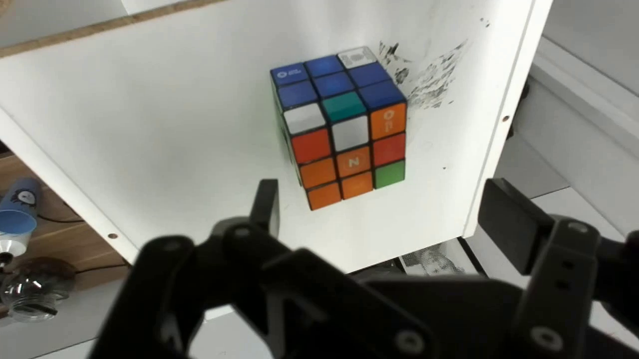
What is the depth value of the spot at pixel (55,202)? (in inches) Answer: 40.4 in
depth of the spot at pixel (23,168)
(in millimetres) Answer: 935 mm
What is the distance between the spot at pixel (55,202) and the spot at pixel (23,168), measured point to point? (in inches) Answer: 5.1 in
